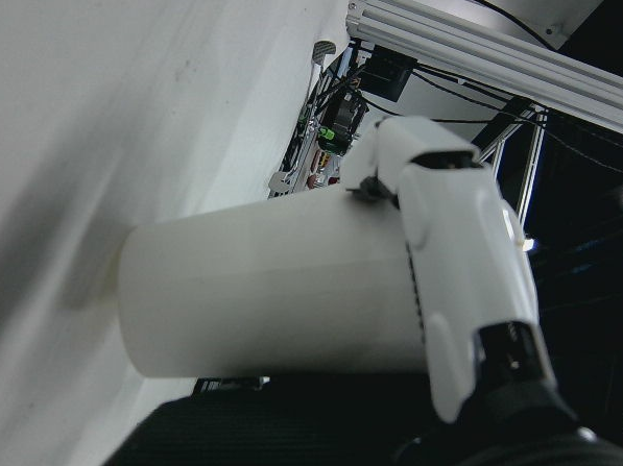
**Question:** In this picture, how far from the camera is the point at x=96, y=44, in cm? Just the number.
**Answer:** 10.3

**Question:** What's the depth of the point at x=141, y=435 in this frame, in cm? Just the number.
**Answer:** 8.5

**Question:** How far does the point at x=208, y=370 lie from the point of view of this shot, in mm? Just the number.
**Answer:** 125

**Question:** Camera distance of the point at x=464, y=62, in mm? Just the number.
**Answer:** 606

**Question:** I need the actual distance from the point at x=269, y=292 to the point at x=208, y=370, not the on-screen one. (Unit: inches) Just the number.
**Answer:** 1.2

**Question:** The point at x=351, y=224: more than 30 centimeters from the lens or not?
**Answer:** no

